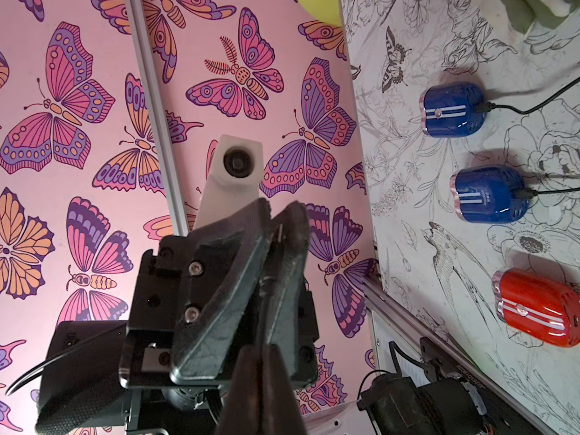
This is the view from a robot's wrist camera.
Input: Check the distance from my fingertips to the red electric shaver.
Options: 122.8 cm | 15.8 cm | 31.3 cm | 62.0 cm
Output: 31.3 cm
